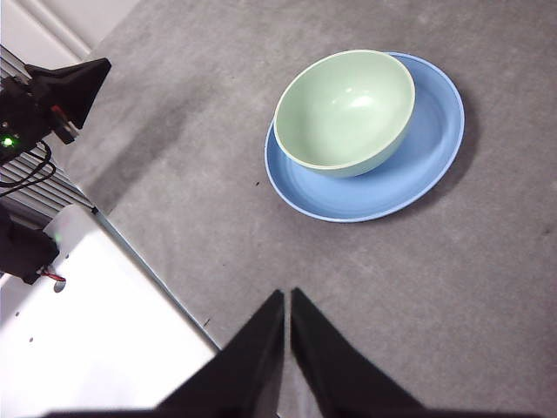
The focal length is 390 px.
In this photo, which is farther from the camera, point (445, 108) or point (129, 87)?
point (129, 87)

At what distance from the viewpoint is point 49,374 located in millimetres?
441

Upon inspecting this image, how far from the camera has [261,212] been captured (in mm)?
428

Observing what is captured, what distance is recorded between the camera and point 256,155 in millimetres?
465

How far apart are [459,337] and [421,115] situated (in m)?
0.216

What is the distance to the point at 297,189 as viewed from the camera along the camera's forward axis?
16.19 inches

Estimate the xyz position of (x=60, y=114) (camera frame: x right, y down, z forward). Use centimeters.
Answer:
(-23.8, -9.9, 41.8)

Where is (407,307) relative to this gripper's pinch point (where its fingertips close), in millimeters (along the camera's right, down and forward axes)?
(101, 54, 206)

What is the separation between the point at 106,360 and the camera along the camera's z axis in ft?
1.376

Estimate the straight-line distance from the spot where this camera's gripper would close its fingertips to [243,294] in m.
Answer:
0.279

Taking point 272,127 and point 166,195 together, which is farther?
point 166,195

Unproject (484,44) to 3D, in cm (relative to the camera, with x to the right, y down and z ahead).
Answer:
(20.8, -17.0, 41.2)

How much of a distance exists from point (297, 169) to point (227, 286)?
145 mm

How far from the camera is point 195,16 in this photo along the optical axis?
2.098 ft

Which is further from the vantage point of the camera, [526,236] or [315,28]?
[315,28]

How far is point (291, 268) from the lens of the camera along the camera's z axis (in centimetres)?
38.6

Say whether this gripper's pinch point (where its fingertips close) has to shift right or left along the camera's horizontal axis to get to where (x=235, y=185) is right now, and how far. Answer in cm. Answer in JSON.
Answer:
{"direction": "left", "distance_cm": 5.9}

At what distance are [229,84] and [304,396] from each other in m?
0.399

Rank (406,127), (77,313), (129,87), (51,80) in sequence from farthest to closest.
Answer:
(129,87) > (77,313) > (51,80) > (406,127)

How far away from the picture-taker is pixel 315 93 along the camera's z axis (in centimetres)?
41.7

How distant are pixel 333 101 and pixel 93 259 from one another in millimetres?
348

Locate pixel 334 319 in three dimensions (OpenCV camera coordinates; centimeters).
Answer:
(4.4, 9.9, 34.9)

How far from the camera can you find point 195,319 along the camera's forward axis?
40.0 centimetres

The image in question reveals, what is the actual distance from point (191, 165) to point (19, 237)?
22.7cm

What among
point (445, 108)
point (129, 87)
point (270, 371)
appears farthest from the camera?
point (129, 87)

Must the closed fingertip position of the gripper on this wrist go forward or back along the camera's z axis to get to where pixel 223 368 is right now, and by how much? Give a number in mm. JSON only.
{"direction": "back", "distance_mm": 45}

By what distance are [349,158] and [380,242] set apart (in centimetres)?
9.5
